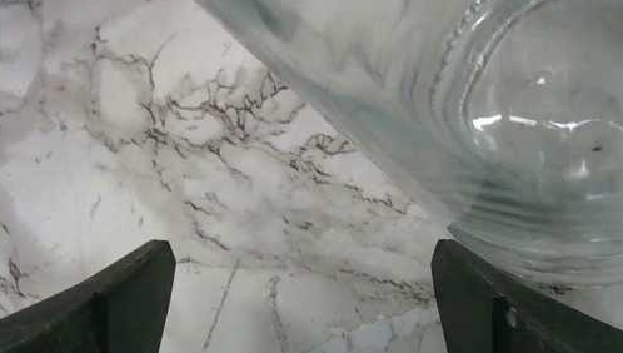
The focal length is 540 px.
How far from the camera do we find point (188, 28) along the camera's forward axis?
0.790 feet

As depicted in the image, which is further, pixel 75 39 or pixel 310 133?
pixel 75 39

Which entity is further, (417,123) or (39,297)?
(39,297)

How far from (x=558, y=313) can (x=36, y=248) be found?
22.2 cm

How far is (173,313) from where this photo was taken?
193 mm

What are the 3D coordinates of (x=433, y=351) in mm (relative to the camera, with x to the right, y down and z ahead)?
(33, 47, 146)

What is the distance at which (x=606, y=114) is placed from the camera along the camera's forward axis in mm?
137

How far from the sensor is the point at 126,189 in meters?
0.23

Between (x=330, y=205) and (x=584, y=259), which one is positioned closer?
(x=584, y=259)

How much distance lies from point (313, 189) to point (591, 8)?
0.10 m

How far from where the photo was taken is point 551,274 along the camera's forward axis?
13.9 centimetres

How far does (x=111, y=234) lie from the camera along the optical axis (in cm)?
22.2

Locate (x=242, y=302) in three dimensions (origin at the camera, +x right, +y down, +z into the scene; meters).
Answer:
(-0.023, 0.042, 0.181)

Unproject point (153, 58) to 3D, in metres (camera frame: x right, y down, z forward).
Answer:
(-0.071, -0.053, 0.246)

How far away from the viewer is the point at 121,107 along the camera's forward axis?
0.25 m

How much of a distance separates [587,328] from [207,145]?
15.7 cm

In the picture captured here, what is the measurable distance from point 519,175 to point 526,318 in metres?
0.06

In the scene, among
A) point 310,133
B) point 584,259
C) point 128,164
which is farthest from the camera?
point 128,164

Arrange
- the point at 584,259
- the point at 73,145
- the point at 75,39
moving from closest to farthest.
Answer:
1. the point at 584,259
2. the point at 73,145
3. the point at 75,39

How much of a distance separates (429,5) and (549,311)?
101 millimetres

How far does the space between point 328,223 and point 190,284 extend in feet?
0.19

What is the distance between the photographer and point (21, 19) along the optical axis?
0.32 m

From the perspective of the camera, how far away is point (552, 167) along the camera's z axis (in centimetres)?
14.0
